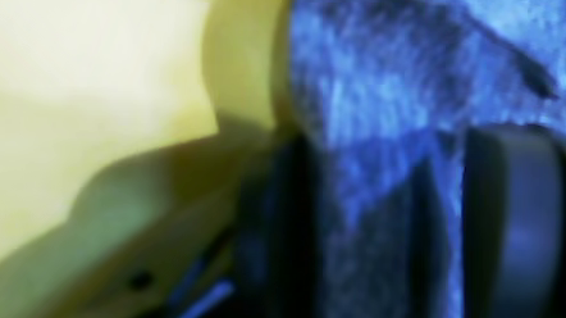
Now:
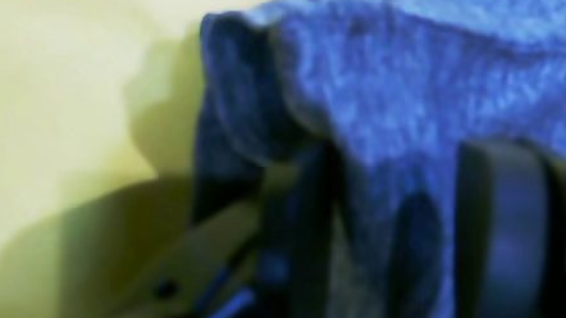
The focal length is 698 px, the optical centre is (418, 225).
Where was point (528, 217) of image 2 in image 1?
moved
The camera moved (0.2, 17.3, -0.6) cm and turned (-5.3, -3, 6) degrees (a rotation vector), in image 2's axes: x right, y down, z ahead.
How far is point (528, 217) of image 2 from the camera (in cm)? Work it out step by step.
Match in image 1: it moved, so can't triangulate
Depth by eye ≈ 9.1 cm
